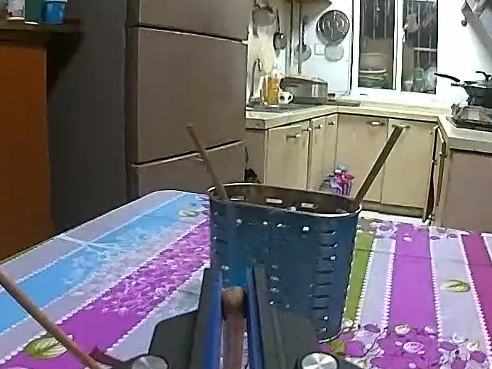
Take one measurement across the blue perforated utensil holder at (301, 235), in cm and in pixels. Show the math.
True size ≈ 14.0 cm
Opposite edges: (210, 251), (349, 270)
Size in the image = sqrt((349 - 210)^2 + (270 - 251)^2) = 140 px
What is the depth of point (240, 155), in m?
1.53
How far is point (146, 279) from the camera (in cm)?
54.2
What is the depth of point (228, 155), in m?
1.45
